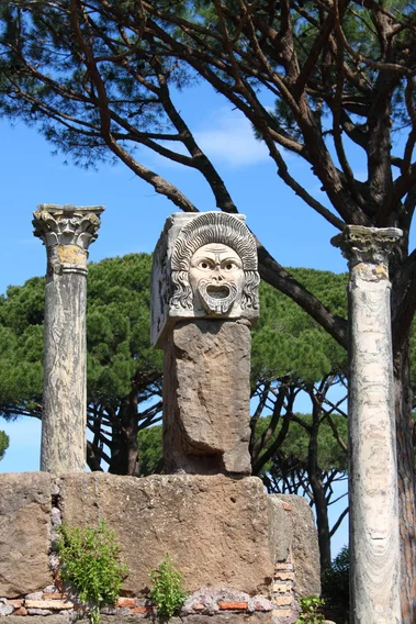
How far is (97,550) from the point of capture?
5.92 metres

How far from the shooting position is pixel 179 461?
21.9 ft

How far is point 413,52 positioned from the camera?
1297cm

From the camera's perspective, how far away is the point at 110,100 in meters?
14.2

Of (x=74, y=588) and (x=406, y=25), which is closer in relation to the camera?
(x=74, y=588)

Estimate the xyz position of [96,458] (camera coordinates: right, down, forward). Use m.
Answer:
(-1.55, 2.03, 17.18)

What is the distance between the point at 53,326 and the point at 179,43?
4.85 meters

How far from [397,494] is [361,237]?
2.26 m

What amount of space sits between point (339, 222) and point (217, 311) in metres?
5.66

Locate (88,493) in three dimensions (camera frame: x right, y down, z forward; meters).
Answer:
(-0.58, 0.88, 5.98)

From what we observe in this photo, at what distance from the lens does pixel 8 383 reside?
54.0ft

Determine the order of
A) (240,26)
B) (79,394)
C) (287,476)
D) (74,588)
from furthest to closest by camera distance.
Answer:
(287,476) > (240,26) > (79,394) > (74,588)

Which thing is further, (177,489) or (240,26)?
(240,26)

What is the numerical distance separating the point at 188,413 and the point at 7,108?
8.35 m

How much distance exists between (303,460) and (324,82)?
39.7 ft

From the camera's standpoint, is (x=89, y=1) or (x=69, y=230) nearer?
(x=69, y=230)

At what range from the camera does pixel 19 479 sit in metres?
5.89

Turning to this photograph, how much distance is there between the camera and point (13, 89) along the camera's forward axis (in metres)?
13.9

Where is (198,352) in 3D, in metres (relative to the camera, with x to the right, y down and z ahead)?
(-0.05, 0.21, 6.64)

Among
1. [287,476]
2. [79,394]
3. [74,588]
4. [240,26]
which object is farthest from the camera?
[287,476]

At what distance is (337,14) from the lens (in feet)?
38.5

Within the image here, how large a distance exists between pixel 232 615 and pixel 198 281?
1771mm

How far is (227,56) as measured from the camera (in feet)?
42.0
